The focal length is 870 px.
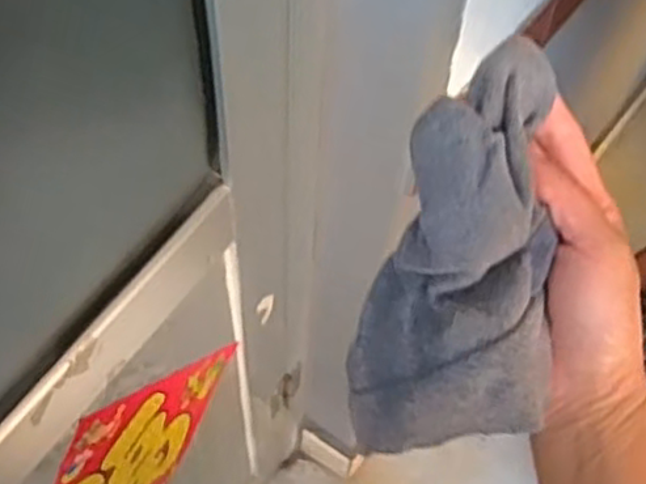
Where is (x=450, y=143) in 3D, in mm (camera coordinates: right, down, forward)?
(50, -39, 351)

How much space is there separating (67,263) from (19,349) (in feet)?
0.204

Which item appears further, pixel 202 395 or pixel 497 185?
pixel 202 395

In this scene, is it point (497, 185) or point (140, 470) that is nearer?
point (497, 185)

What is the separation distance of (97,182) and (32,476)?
218mm

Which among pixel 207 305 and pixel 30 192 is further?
pixel 207 305

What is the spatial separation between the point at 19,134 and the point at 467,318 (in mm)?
309

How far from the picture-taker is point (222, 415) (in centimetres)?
93.5

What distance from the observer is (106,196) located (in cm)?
55.6

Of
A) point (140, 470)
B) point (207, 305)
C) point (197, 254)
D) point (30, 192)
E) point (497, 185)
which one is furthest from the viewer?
point (140, 470)

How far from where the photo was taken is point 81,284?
55.9 centimetres

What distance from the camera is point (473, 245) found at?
0.346 metres

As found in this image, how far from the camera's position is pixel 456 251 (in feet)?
1.136

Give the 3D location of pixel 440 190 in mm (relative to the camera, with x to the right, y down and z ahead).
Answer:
(47, -21, 352)

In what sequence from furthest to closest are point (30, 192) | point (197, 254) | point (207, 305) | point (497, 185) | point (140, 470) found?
point (140, 470) > point (207, 305) > point (197, 254) > point (30, 192) > point (497, 185)

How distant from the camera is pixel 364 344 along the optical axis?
15.28 inches

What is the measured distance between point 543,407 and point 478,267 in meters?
0.068

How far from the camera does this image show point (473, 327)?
1.149 feet

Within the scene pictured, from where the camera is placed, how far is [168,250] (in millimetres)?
604

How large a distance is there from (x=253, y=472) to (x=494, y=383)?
897 millimetres

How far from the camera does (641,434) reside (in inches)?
14.04

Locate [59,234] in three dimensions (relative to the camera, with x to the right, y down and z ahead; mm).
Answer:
(-166, -5, 545)

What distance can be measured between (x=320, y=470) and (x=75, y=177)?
0.879 metres
